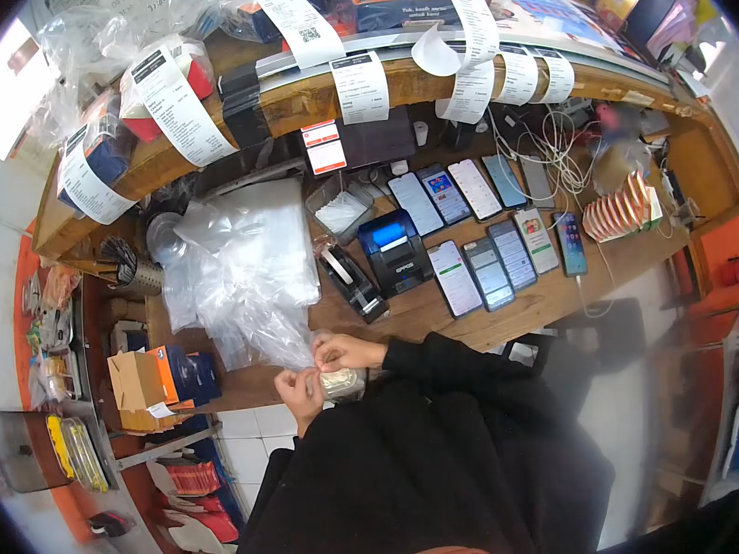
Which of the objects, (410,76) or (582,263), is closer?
(410,76)

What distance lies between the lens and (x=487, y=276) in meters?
0.594

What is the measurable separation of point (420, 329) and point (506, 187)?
0.414 meters

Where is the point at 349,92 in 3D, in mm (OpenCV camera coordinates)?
(-23, -201, 264)

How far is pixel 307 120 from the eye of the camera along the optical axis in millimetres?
303

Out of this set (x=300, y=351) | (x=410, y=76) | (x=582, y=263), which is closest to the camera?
(x=410, y=76)

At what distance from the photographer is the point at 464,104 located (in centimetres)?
30.6

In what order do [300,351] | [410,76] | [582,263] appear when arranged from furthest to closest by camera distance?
[582,263] > [300,351] > [410,76]

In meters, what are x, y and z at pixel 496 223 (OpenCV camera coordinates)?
(0.300, -0.127, 0.620)

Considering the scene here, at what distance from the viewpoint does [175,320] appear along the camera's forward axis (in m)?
0.606

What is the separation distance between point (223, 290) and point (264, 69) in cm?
44.7

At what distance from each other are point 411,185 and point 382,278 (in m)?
0.253

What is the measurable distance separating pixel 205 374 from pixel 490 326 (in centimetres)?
63.6

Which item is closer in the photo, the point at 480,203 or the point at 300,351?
the point at 300,351

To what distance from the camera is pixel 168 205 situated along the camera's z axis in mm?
606

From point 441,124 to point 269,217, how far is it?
49.8 centimetres

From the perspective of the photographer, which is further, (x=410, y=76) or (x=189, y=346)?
(x=189, y=346)

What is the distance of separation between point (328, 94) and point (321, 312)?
43.6 cm

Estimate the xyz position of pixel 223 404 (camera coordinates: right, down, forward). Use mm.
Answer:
(-344, 302, 562)

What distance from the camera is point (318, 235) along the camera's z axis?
25.65 inches

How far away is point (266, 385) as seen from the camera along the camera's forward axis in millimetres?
568

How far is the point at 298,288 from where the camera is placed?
0.572 m

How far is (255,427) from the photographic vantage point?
1.311m
